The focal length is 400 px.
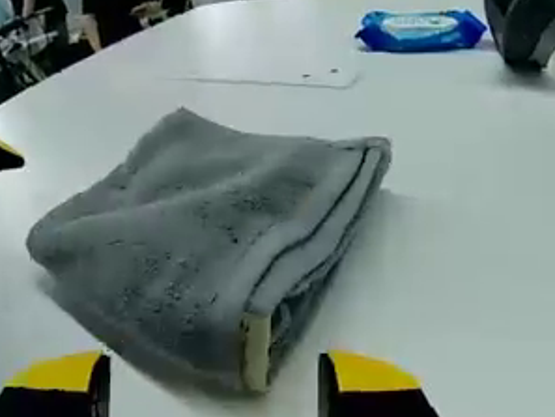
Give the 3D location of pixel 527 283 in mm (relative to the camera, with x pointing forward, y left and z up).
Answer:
(177, -135, -41)

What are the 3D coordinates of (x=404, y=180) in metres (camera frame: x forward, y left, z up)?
(0.263, -0.088, 0.018)

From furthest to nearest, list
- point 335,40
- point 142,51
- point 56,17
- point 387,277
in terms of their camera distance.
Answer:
point 56,17
point 142,51
point 335,40
point 387,277

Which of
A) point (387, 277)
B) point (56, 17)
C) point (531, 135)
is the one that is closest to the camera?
point (387, 277)

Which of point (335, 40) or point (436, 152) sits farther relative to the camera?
point (335, 40)

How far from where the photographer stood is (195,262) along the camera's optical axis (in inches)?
6.90

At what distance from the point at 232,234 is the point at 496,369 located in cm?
14.1

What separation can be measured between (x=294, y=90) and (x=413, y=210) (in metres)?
0.231

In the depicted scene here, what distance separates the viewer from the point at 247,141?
267mm

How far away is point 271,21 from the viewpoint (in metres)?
0.730

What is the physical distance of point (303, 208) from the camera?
201 millimetres

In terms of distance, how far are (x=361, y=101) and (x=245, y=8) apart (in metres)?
0.717

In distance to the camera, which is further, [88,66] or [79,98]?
[88,66]

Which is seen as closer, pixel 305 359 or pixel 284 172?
pixel 305 359

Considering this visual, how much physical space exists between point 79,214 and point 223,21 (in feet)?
2.426

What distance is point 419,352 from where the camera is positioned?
0.540ft

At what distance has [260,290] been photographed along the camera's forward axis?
156 mm

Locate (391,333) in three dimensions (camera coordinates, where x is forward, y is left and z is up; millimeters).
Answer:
(175, -55, -59)

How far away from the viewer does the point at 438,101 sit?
1.134 ft

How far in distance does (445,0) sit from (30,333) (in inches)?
33.95

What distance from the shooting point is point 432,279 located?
195 millimetres

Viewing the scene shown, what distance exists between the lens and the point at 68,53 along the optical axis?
6.582 feet

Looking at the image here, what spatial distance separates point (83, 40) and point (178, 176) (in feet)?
7.596
